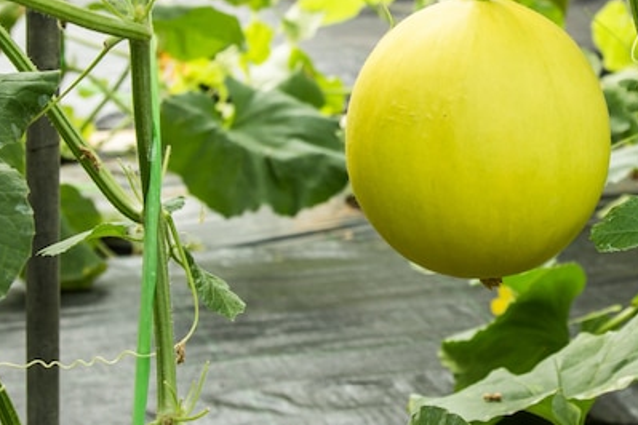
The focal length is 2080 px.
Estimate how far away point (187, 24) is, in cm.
184.9
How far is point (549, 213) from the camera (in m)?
1.043
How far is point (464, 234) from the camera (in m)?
1.040
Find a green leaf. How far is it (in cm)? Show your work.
Position in the image: (253, 150)
Opposite edges: (162, 131), (344, 170)
Size in pixels = √((344 - 162)² + (170 - 131)²) = 186 px
True size ≈ 16.0 cm
Depth = focal length × true size / size in pixels = 2080 × 16.0 / 186 = 178.9 cm
